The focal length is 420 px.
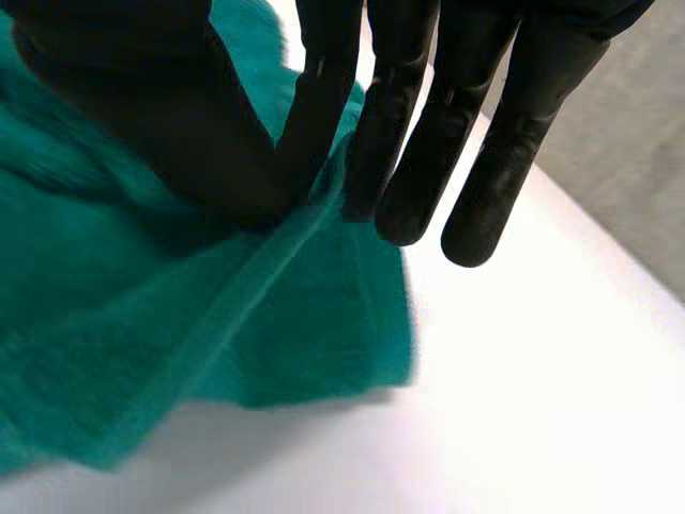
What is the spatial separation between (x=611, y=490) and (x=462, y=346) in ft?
0.359

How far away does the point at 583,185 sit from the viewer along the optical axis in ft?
1.953

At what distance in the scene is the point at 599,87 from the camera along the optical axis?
0.567 m

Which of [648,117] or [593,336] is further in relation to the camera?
[648,117]

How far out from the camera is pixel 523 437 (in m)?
0.227

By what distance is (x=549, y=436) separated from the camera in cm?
23.5

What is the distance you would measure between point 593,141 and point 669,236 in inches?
6.17

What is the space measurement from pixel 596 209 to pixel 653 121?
0.412ft

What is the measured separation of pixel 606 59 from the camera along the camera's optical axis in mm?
559

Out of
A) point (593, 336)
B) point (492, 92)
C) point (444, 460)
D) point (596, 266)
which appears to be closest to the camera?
point (444, 460)

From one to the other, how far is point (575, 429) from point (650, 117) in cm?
47.2

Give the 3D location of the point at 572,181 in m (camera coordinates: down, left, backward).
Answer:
(-0.104, -0.337, -0.605)

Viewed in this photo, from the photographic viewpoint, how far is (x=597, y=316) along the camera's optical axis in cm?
36.3

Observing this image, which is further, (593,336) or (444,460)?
(593,336)

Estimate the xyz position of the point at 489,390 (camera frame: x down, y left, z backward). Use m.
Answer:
(0.077, -0.085, -0.237)

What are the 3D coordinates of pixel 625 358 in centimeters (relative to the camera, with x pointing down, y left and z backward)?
(8.5, -23.2, -33.7)

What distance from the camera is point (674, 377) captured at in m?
0.361

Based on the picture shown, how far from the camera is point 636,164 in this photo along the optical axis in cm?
54.7

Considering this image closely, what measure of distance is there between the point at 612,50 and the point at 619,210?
0.211 m

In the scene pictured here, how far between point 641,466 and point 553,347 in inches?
3.23

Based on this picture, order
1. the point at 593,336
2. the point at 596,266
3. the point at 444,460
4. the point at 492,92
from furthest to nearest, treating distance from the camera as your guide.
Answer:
the point at 492,92
the point at 596,266
the point at 593,336
the point at 444,460

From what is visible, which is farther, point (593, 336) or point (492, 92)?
point (492, 92)

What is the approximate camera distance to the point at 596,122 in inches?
22.63
